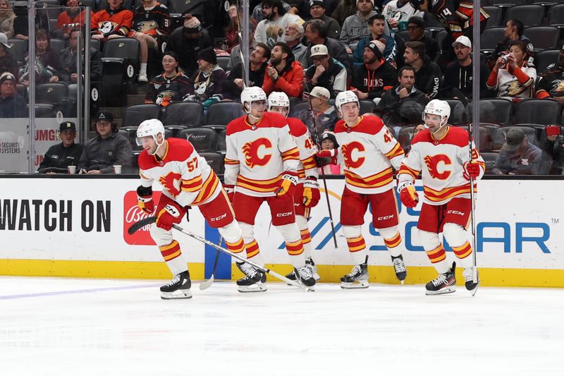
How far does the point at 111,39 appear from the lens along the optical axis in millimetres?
19027

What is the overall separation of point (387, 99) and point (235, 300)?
3.55m

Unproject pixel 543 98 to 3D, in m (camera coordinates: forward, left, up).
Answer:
(15.02, -2.19, 0.75)

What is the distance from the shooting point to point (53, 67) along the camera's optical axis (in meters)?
16.1

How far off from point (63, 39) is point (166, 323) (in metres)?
6.67

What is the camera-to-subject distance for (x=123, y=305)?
11.8 m

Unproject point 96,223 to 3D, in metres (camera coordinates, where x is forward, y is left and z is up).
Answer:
(15.39, 1.59, -0.31)

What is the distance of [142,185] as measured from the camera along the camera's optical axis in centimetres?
1267

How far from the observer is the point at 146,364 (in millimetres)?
7654

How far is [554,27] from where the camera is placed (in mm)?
17260

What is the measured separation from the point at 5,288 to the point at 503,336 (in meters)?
5.75

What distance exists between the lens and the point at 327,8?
60.2ft

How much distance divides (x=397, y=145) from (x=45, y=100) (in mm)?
3720

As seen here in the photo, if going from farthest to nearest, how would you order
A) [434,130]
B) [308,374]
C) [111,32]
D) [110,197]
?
[111,32], [110,197], [434,130], [308,374]

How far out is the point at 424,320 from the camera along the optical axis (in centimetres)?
1031

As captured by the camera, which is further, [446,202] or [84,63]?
[84,63]

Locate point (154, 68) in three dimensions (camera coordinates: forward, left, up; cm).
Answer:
(1824, 130, 121)

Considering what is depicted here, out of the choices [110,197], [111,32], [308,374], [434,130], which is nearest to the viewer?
[308,374]

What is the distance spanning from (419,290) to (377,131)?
1260 millimetres

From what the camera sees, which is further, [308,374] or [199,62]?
[199,62]

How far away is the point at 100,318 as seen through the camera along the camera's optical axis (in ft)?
34.6

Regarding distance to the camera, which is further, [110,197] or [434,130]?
[110,197]

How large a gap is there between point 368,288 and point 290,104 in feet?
6.85
